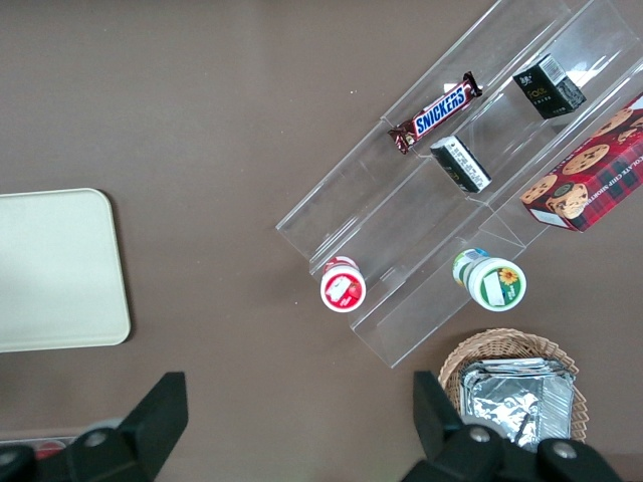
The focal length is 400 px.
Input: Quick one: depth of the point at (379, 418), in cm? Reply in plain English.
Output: The point at (379, 418) sits 66 centimetres from the camera.
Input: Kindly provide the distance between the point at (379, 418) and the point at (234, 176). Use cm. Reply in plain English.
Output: Taking depth into account, the point at (379, 418) and the point at (234, 176) are 45 centimetres apart.
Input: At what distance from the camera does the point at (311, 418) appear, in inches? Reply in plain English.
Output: The estimated depth of the point at (311, 418) from the camera is 26 inches.
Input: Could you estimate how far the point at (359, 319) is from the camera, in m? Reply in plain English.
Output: From the lens, the point at (359, 319) is about 0.61 metres away.
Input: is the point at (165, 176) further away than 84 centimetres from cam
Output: nope
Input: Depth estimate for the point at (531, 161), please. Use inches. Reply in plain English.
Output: The camera sees the point at (531, 161) at a depth of 19 inches.
